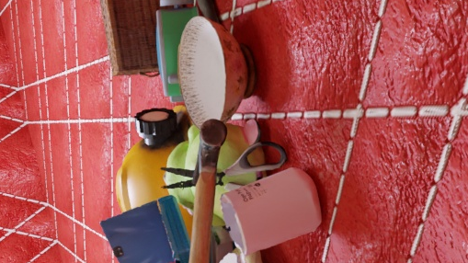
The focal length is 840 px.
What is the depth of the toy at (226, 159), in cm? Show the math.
Endpoints: (255, 121), (191, 214)
Actual size ~ 15.0 cm
Size in pixels = sqrt((255 - 191)**2 + (214 - 121)**2) = 113 px
Distance = focal length * actual size / size in pixels = 840 * 15.0 / 113 = 111.5 cm
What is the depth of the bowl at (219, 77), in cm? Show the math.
Endpoints: (200, 15), (224, 121)
Actual size ~ 13.8 cm
Size in pixels = sqrt((224 - 200)**2 + (121 - 15)**2) = 109 px
Distance = focal length * actual size / size in pixels = 840 * 13.8 / 109 = 106.3 cm
